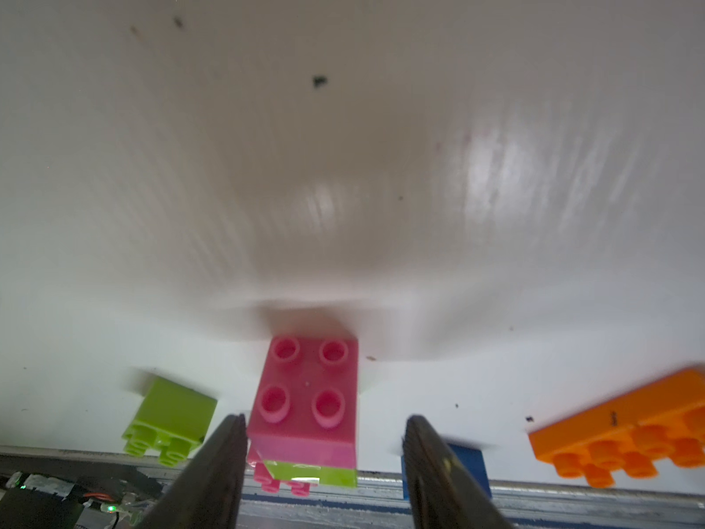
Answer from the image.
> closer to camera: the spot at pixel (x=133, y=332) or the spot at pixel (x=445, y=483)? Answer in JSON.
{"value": "spot at pixel (x=445, y=483)"}
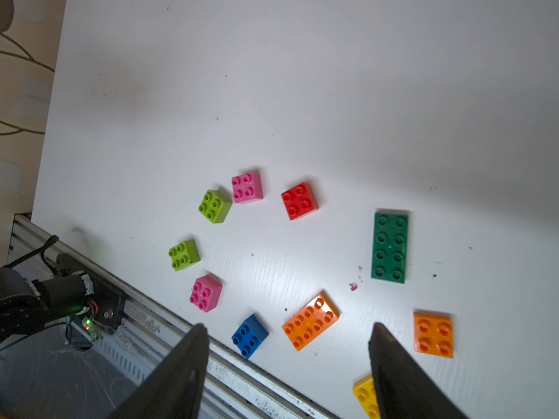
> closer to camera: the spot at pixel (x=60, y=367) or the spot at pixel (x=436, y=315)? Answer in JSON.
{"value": "spot at pixel (x=436, y=315)"}
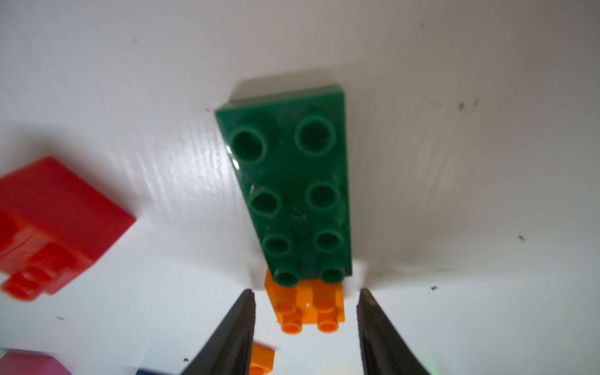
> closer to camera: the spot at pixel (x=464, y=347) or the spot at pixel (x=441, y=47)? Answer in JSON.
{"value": "spot at pixel (x=441, y=47)"}
